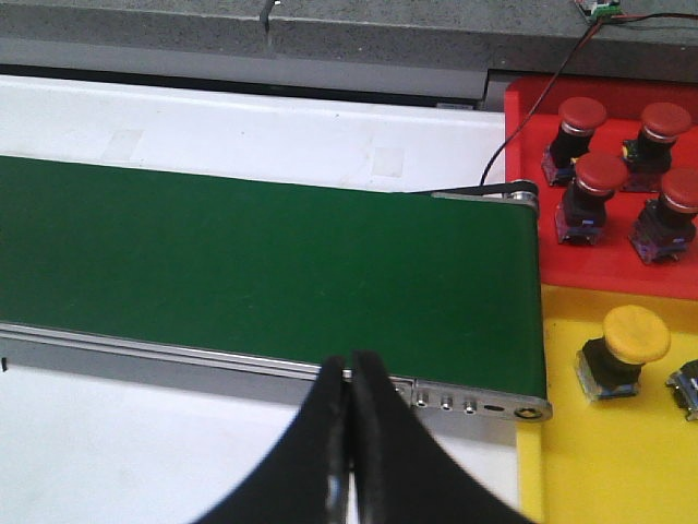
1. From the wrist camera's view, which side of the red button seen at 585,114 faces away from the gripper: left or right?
right
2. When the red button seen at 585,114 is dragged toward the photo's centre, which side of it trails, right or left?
right
